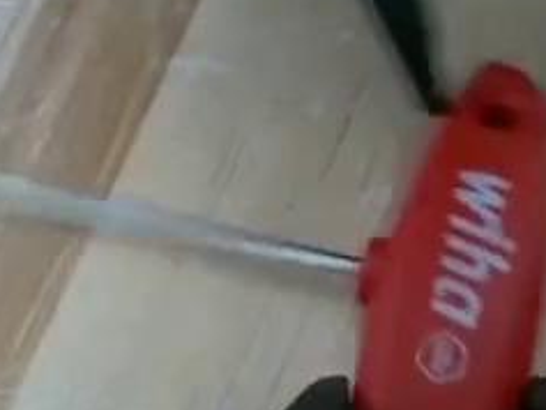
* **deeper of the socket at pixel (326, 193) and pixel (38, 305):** Can't see any socket.
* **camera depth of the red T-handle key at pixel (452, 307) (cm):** 9.4
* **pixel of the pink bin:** No pink bin in this image.
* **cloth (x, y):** No cloth in view.
